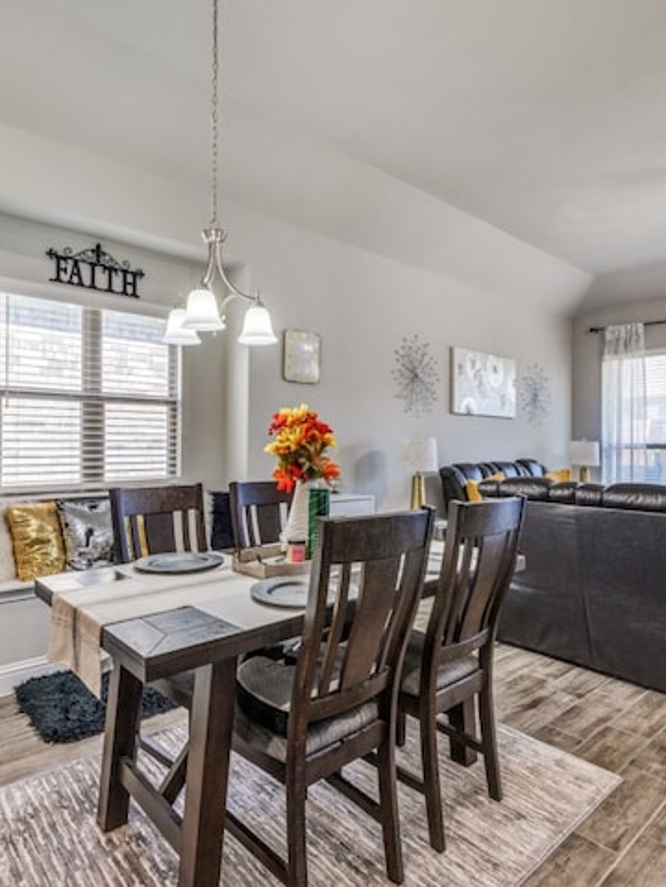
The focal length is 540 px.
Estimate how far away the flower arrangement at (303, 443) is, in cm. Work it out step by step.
Endpoints: (293, 406), (309, 481)
Actual size ≈ 28.7 cm
Apparent size = sqrt((309 - 293)^2 + (481 - 406)^2) = 77 px
Distance from the camera = focal length * actual size / apparent size = 540 * 28.7 / 77 = 201.3 cm
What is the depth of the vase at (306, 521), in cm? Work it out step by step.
Endpoints: (317, 479), (296, 563)
Actual size ≈ 33.7 cm
Apparent size = sqrt((317 - 296)^2 + (563 - 479)^2) = 87 px
Distance from the camera = focal length * actual size / apparent size = 540 * 33.7 / 87 = 209.2 cm
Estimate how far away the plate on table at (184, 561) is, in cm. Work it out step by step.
Endpoints: (134, 564), (224, 562)
Actual size ≈ 34.8 cm
Apparent size = sqrt((224 - 134)^2 + (564 - 562)^2) = 90 px
Distance from the camera = focal length * actual size / apparent size = 540 * 34.8 / 90 = 208.8 cm
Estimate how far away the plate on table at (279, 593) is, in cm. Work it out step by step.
Endpoints: (250, 593), (307, 593)
Actual size ≈ 18.4 cm
Apparent size = 307 - 250 = 57 px
Distance from the camera = focal length * actual size / apparent size = 540 * 18.4 / 57 = 174.3 cm
